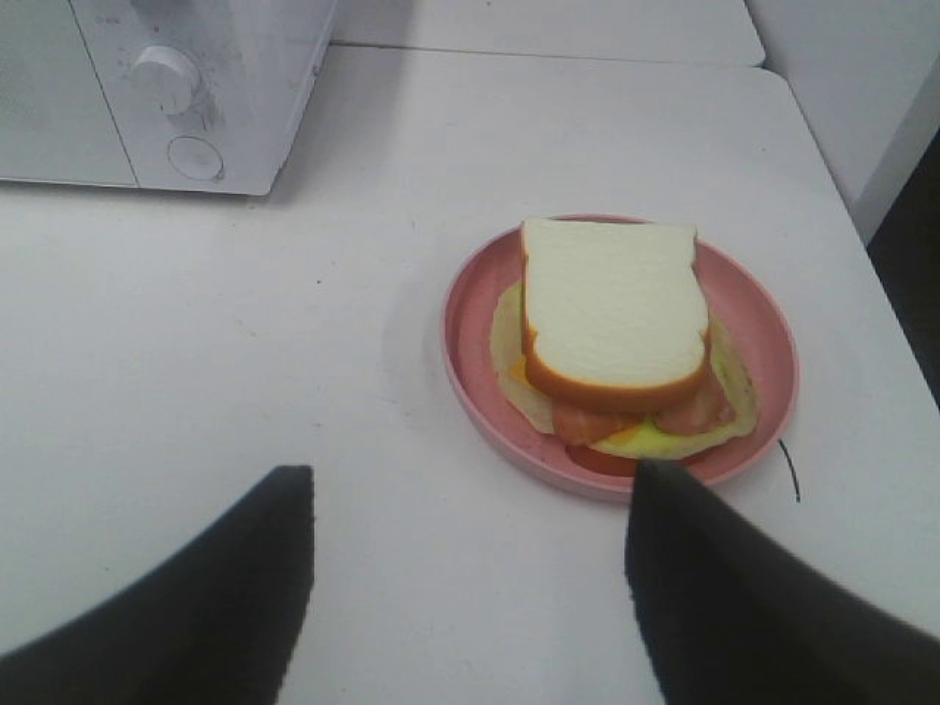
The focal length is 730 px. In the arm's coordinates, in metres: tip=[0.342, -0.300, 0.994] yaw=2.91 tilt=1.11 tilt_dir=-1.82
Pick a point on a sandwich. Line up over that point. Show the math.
Sandwich: pixel (613, 322)
Going straight down, the gripper lands: below the picture
Offset right in the picture ≈ 0.091 m
Offset up in the picture ≈ 0.214 m
Picture right, in the arm's axes = (cos(yaw), sin(yaw)) = (cos(2.91), sin(2.91)) = (-0.973, 0.230)
Picture up, in the arm's axes = (-sin(yaw), cos(yaw)) = (-0.230, -0.973)
Move = offset right · picture right + offset up · picture up = 0.091 · (-0.973, 0.230) + 0.214 · (-0.230, -0.973) = (-0.138, -0.187) m
New position = tip + move = (0.342, -0.300) + (-0.138, -0.187) = (0.204, -0.487) m
Distance to move = √((-0.138)² + (-0.187)²) = 0.232 m
Already lined up (within 0.02 m)? 0.232 ≥ 0.02, so no
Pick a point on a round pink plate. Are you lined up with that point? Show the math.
Round pink plate: pixel (470, 315)
Going straight down, the gripper lands: below the picture
Offset right in the picture ≈ 0.016 m
Offset up in the picture ≈ 0.251 m
Picture right, in the arm's axes = (cos(yaw), sin(yaw)) = (cos(2.91), sin(2.91)) = (-0.973, 0.230)
Picture up, in the arm's axes = (-sin(yaw), cos(yaw)) = (-0.230, -0.973)
Move = offset right · picture right + offset up · picture up = 0.016 · (-0.973, 0.230) + 0.251 · (-0.230, -0.973) = (-0.073, -0.241) m
New position = tip + move = (0.342, -0.300) + (-0.073, -0.241) = (0.269, -0.541) m
Distance to move = √((-0.073)² + (-0.241)²) = 0.252 m
Lined up (within 0.02 m)? 0.252 ≥ 0.02, so no
